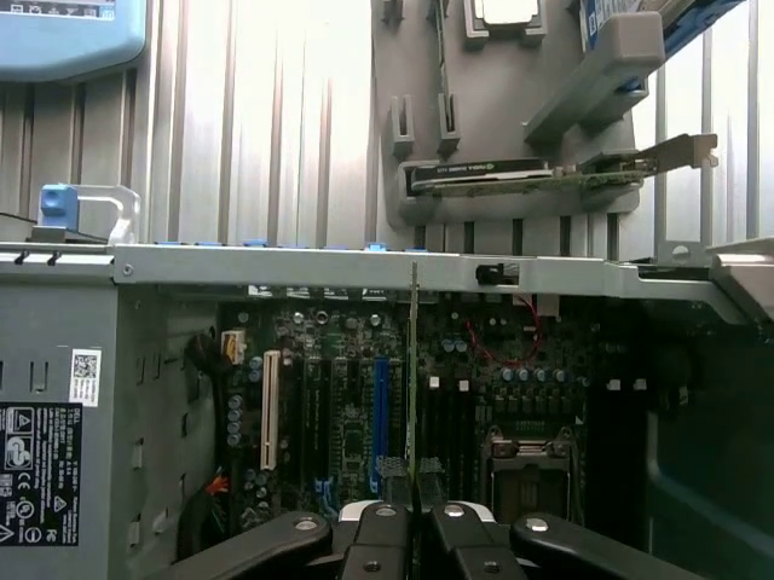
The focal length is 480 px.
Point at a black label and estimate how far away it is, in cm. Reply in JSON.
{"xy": [41, 434], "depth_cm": 21.3}
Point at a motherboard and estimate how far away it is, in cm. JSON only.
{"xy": [316, 440], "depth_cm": 36.0}
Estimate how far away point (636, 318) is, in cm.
37.1
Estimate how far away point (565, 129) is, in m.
0.366
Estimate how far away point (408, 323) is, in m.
0.367
